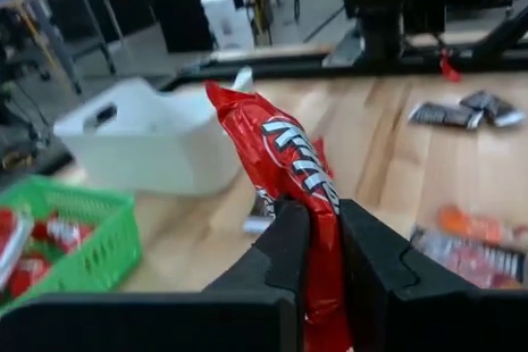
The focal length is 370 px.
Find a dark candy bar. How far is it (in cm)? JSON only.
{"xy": [433, 114], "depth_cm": 39.8}
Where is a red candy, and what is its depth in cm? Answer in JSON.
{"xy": [284, 160], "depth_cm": 10.7}
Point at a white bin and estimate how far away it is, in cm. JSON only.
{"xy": [148, 142], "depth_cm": 33.9}
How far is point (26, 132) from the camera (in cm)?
301.5
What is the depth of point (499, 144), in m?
0.344
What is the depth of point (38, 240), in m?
0.335
